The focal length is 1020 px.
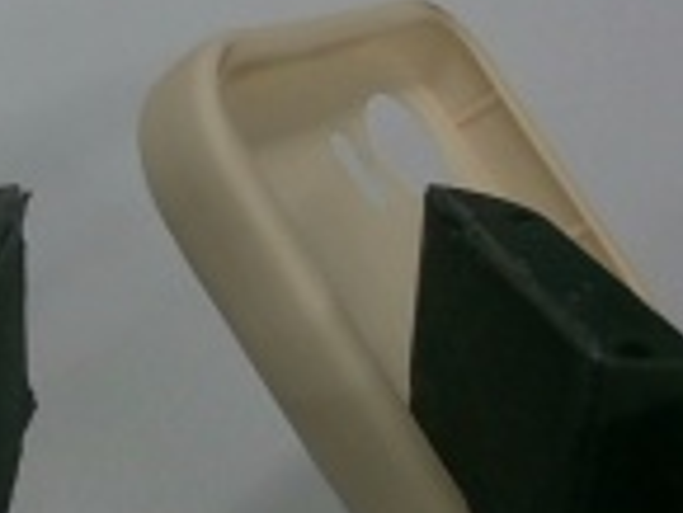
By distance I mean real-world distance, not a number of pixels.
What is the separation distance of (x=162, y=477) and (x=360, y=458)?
143 millimetres

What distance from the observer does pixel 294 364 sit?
0.307 feet

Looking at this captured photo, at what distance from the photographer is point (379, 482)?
0.093m

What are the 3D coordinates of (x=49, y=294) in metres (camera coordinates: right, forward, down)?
(-0.071, 0.241, 0.009)

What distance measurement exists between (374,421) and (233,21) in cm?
22.7

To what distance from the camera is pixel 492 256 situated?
0.089 metres

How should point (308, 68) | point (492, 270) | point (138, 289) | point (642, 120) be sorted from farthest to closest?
point (642, 120) > point (138, 289) > point (308, 68) > point (492, 270)

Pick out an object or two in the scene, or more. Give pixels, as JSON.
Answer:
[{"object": "case wall", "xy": [275, 200]}]

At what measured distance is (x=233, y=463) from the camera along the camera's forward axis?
0.233m

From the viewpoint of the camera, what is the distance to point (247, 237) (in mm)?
94

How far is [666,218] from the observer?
0.996ft

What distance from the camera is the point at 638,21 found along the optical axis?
344 millimetres

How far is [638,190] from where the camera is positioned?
30.7 cm

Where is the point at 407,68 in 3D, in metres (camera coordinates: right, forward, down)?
(0.010, 0.178, -0.032)

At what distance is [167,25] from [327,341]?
0.722 feet

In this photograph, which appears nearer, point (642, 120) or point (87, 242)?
point (87, 242)

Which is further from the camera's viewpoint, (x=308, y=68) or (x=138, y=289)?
(x=138, y=289)
